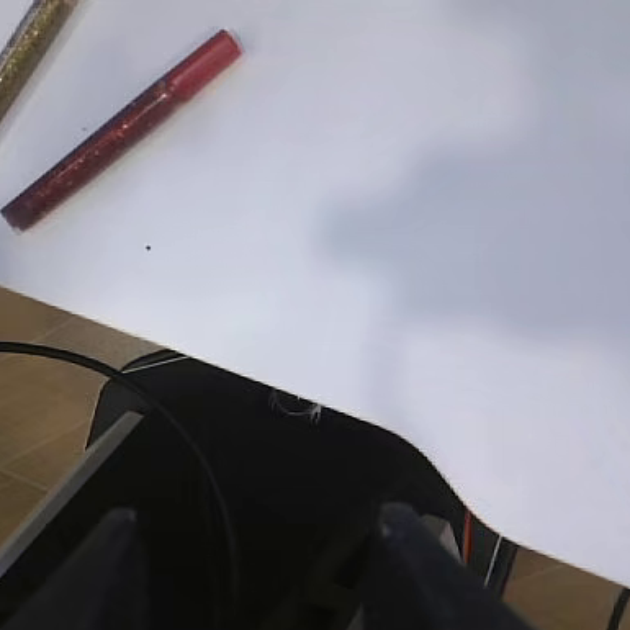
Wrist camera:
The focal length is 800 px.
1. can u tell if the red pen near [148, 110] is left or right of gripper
left
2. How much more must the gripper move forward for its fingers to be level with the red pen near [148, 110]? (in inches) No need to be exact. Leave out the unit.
10
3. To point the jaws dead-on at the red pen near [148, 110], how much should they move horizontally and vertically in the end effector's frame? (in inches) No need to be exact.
left: 2, up: 1
